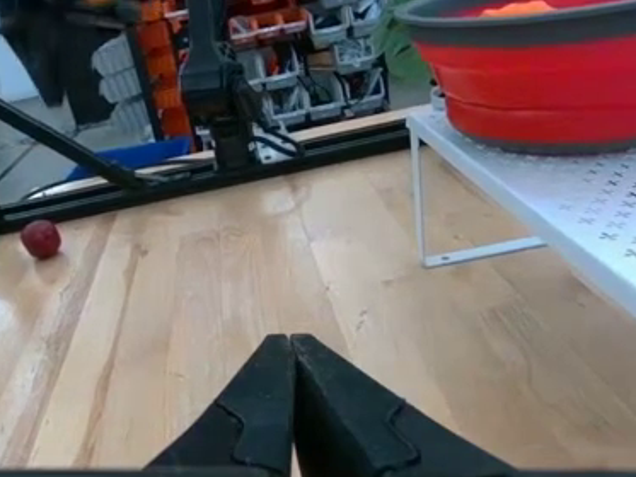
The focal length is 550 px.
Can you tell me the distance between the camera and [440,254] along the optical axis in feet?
1.70

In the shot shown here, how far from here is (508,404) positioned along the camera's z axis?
1.155 feet

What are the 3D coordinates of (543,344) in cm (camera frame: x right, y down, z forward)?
(15.0, 7.3, 39.8)

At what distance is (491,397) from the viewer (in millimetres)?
359

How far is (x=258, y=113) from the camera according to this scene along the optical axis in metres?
0.74

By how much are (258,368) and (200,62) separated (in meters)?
0.66

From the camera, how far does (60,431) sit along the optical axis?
36.8cm

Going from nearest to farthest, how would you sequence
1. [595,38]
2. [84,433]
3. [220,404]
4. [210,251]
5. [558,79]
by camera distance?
[220,404]
[595,38]
[558,79]
[84,433]
[210,251]

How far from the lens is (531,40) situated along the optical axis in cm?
27.5

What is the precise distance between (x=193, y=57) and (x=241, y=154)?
140 millimetres

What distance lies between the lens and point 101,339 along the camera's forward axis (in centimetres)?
46.5

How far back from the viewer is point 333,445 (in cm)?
7.4

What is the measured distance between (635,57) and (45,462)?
404mm

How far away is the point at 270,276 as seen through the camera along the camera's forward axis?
525 mm

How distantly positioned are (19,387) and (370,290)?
30.5 cm

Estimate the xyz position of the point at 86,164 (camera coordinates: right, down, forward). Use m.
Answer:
(-0.313, -0.101, 0.710)

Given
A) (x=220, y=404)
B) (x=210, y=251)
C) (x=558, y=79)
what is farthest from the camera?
(x=210, y=251)

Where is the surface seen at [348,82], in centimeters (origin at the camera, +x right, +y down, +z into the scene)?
(11.6, -65.9, 240.8)

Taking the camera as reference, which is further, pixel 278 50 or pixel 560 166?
pixel 278 50

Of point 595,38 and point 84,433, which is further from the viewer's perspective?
point 84,433

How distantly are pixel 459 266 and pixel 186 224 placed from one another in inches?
12.95

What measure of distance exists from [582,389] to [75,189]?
0.69m
